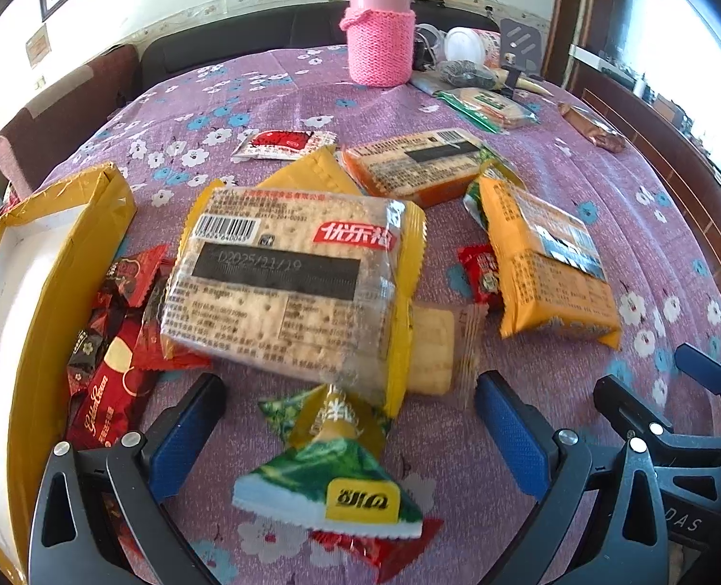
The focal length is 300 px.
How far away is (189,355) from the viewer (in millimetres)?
102

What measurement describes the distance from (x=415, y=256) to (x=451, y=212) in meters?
0.074

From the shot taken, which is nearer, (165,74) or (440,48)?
(440,48)

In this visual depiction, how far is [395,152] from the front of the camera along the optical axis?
0.546 feet

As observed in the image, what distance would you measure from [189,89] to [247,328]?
48.6 cm

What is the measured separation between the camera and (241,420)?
0.102 meters

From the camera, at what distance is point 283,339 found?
0.088 metres

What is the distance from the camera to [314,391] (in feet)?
0.279

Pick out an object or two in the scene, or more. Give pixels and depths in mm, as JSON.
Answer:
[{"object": "green wrapped snack", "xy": [335, 473], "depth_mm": 65}]

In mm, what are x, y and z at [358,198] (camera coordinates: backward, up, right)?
(-107, 35, -1)

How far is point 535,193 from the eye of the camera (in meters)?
0.180

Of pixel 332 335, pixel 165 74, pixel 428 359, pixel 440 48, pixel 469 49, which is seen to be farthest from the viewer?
pixel 165 74

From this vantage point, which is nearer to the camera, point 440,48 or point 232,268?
point 232,268

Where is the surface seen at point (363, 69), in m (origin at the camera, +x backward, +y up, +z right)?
(-0.270, 0.257, 0.007)

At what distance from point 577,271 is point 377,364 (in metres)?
0.104

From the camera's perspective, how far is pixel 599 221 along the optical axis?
0.170m

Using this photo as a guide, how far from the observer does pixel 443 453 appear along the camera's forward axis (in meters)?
0.098

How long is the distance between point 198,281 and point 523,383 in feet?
0.455
